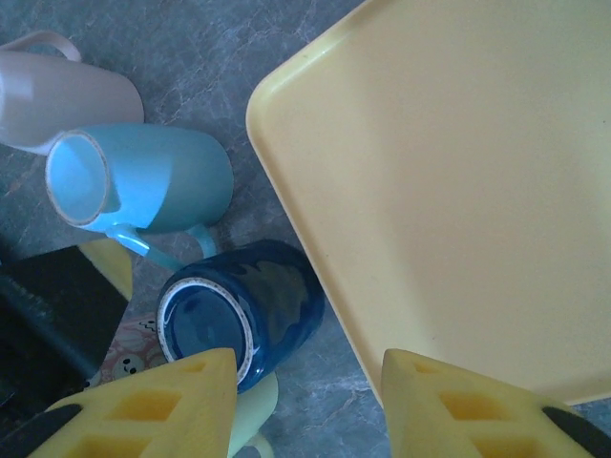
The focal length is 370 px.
Input: my fingertips and the yellow tray @ (431, 142), less than 40 cm apart? (Y/N)
Output: Y
Input: The light blue mug @ (124, 181): how far in front of the fingers, along the direction the hand points? [cm]
Output: approximately 13.8 cm
Input: What left-right and up-down translation of the end effector aligns it with the light blue mug @ (124, 181), leaving depth alone? [cm]
Output: left 10.8 cm, up 0.1 cm
Input: How far would my fingertips travel in a straight line to get to the dark blue glazed mug @ (251, 300)? [cm]
Output: approximately 12.0 cm
